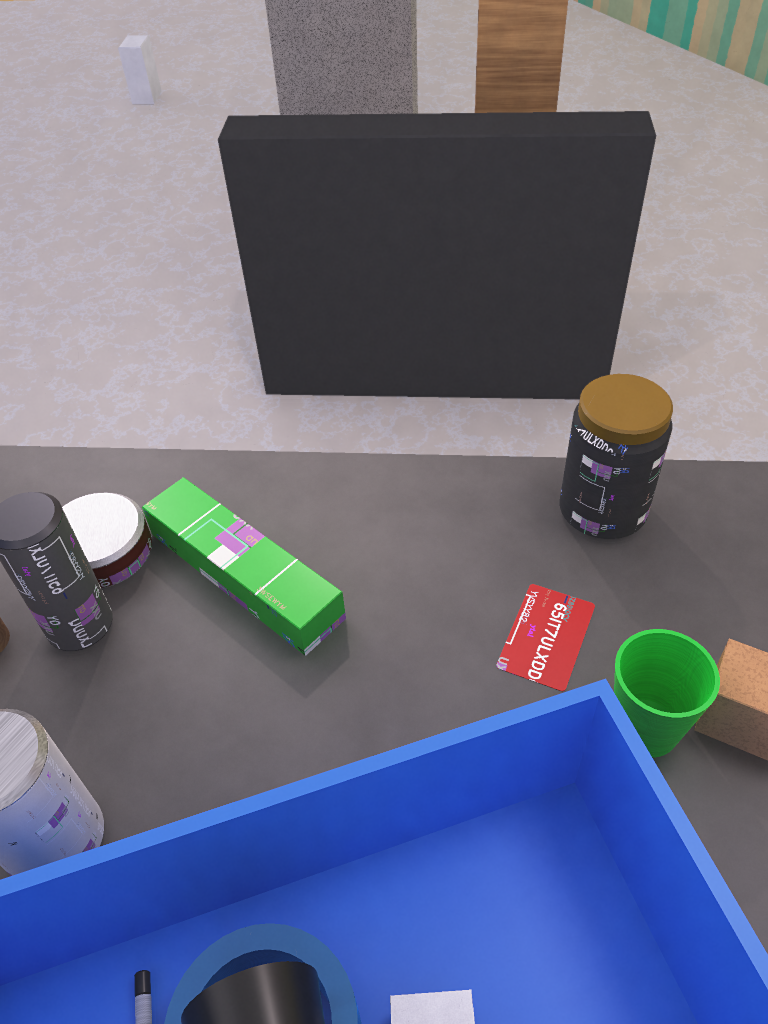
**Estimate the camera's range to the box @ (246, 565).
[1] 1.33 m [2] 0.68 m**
2

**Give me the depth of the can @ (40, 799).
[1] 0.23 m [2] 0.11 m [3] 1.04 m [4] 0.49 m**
4

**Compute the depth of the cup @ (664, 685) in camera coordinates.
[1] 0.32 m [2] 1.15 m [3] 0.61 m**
3

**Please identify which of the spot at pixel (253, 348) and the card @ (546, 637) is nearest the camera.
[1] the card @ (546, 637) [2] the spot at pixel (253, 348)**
1

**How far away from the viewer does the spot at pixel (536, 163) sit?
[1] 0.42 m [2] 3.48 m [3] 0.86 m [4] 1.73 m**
4

